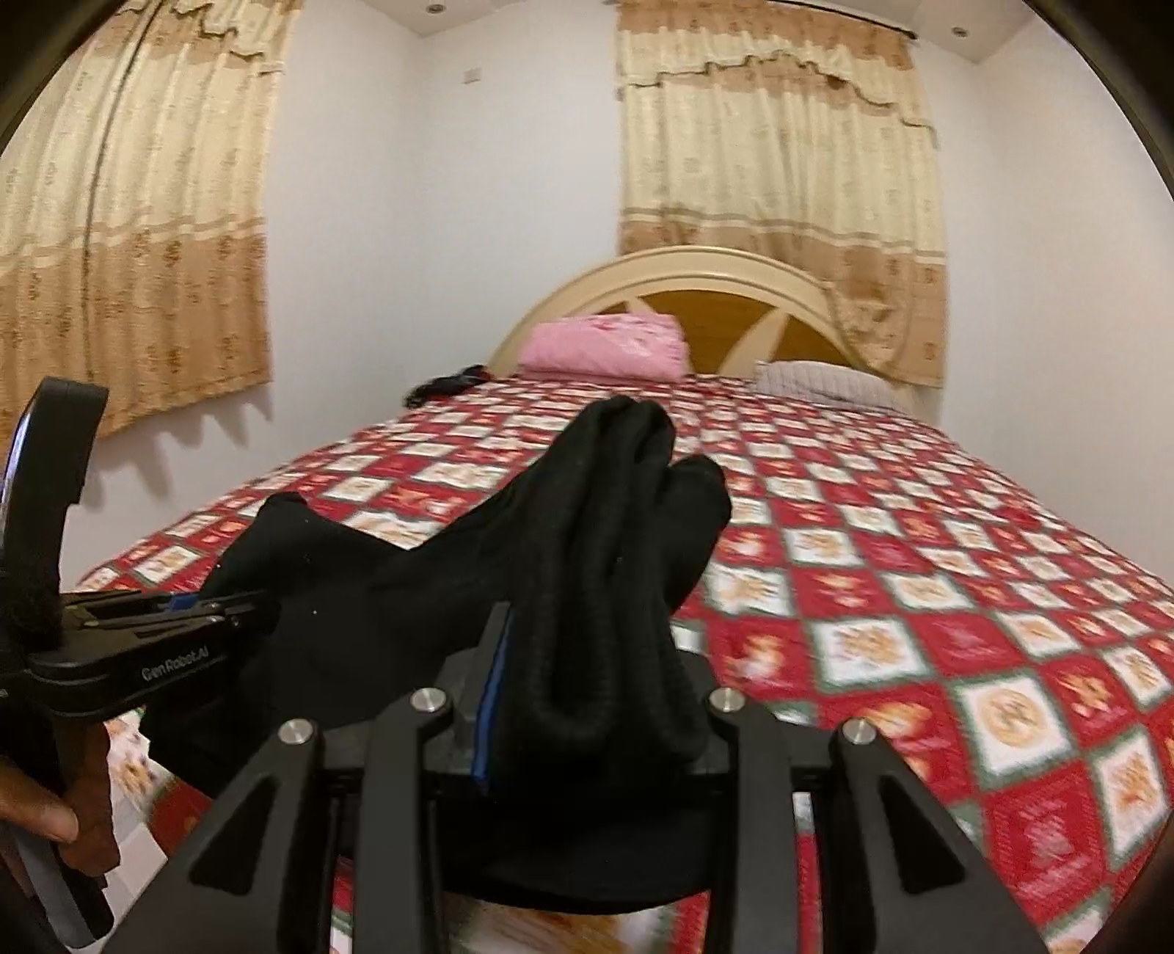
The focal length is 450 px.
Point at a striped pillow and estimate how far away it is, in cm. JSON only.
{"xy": [817, 382], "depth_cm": 129.3}
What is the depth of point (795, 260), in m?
1.405
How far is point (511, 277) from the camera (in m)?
1.694
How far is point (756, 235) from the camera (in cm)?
141.8
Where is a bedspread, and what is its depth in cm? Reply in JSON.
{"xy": [882, 577], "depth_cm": 34.7}
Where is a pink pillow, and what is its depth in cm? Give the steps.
Location: (605, 346)
Endpoints: (522, 347), (687, 347)
Span in pixels = 687 − 522 = 165 px
Real span ≈ 54.9 cm
Depth = focal length × real span ÷ span in pixels = 450 × 54.9 ÷ 165 = 149.7 cm
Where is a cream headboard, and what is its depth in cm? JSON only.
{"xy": [735, 303], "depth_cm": 150.1}
